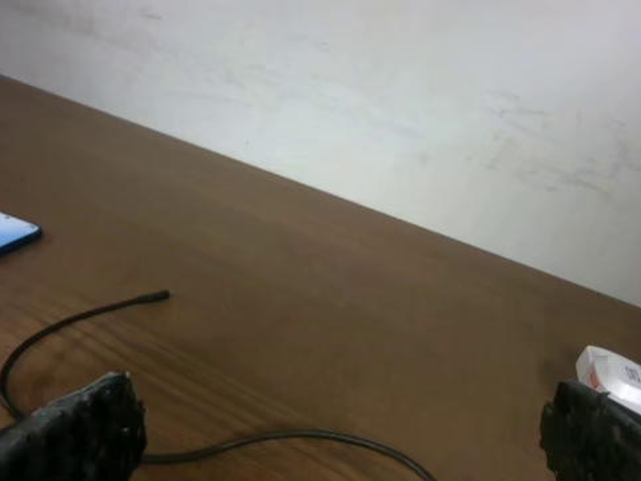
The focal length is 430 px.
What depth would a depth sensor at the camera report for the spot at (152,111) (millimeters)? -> 730 mm.
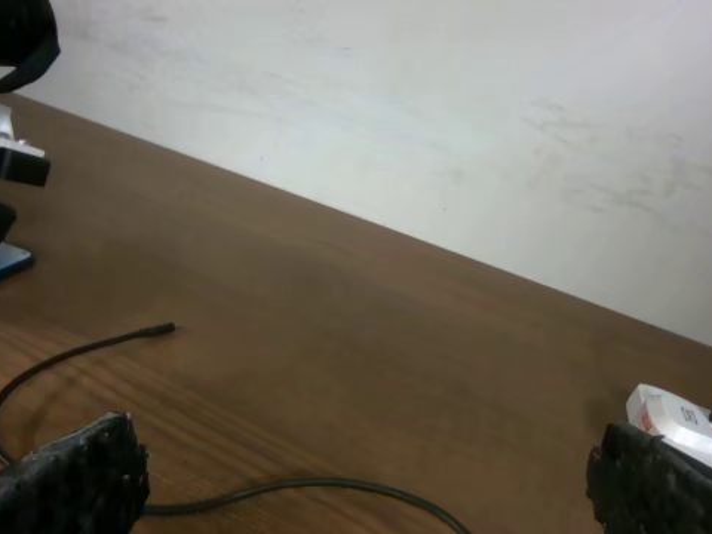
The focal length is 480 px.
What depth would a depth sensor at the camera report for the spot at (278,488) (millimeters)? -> 280 mm.
